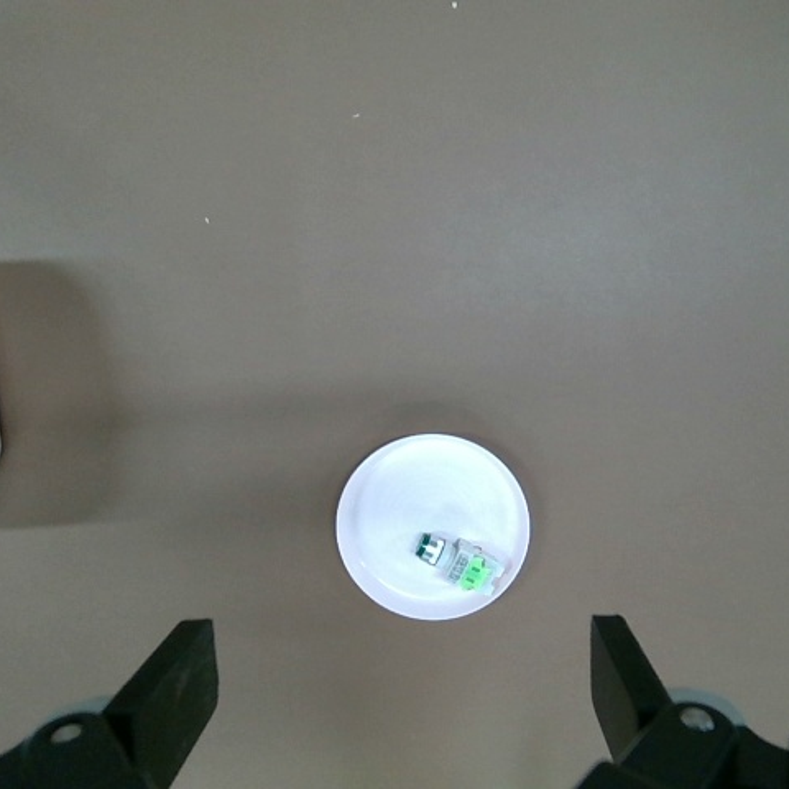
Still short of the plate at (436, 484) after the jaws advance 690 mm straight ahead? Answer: no
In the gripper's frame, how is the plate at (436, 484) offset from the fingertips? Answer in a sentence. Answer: In the end effector's own frame, reaching the plate at (436, 484) takes a move of 6 mm right, 73 mm down and 435 mm forward.
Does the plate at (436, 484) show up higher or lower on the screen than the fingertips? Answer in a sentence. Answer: In the photo, the plate at (436, 484) appears higher than the fingertips.
